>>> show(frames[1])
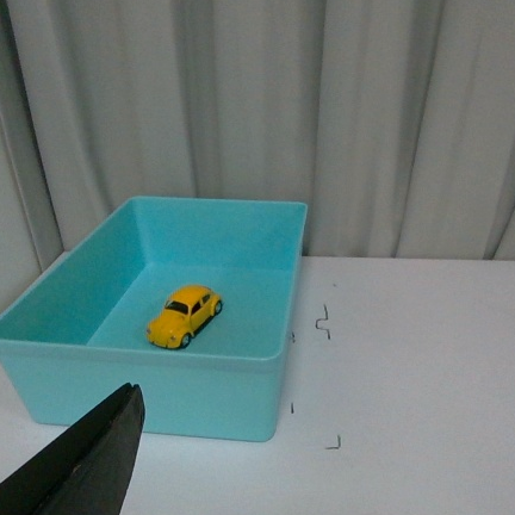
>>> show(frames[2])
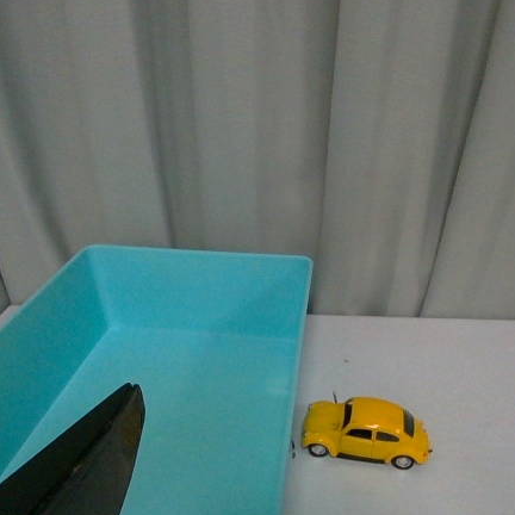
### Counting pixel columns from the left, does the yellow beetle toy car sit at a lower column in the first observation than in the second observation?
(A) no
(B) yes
B

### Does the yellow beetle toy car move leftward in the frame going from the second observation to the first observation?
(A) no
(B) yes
B

